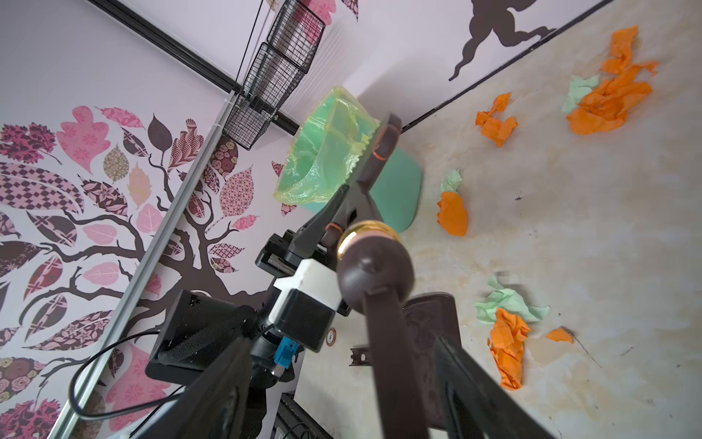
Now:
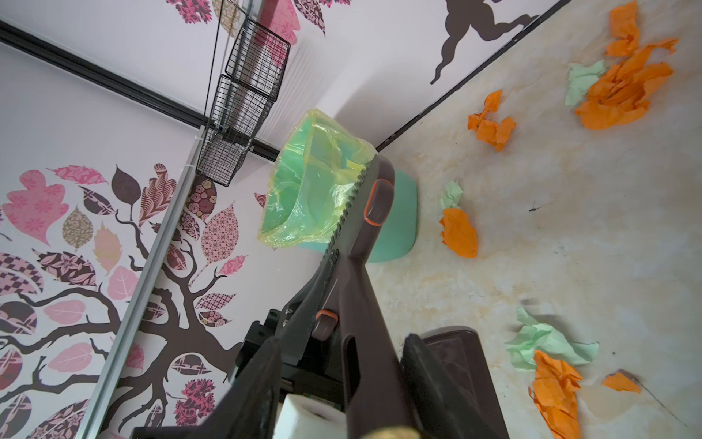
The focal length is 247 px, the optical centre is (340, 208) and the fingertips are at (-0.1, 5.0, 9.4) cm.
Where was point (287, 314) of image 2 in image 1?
[302, 229]
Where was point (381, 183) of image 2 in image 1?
[389, 127]
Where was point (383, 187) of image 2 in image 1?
[390, 129]
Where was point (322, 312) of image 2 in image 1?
[331, 224]
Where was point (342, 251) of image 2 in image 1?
[351, 185]
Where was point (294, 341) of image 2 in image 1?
[307, 243]
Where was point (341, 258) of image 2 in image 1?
[350, 188]
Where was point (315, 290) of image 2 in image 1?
[326, 210]
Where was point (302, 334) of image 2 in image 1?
[314, 239]
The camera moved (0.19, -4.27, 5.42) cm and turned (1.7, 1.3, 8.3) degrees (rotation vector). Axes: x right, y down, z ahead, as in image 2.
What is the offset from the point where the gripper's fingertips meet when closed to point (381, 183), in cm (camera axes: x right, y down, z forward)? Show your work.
In image 1: (389, 127)
Lens distortion: small, but non-square pixels can throw off triangulation
Depth ~ 16.6 cm
Right of the camera = (x - centre x) * depth / focal length = (381 - 340) * 16.6 / 247 = 2.8 cm
Down from the camera = (y - centre y) * depth / focal length = (183 - 208) * 16.6 / 247 = -1.7 cm
From the fingertips = (right, down, depth) - fingertips = (2.8, -1.7, 16.6) - (-0.1, 5.0, 9.4) = (2.9, -6.7, 7.2) cm
Between the fingers? no
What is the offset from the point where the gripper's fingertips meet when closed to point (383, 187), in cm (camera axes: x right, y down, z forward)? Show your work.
In image 1: (390, 129)
Lens distortion: small, but non-square pixels can throw off triangulation
Depth ~ 16.4 cm
Right of the camera = (x - centre x) * depth / focal length = (383 - 340) * 16.4 / 247 = 2.9 cm
Down from the camera = (y - centre y) * depth / focal length = (187 - 208) * 16.4 / 247 = -1.4 cm
From the fingertips = (right, down, depth) - fingertips = (2.9, -1.4, 16.4) - (-0.1, 5.0, 9.4) = (3.0, -6.4, 7.0) cm
Between the fingers? no
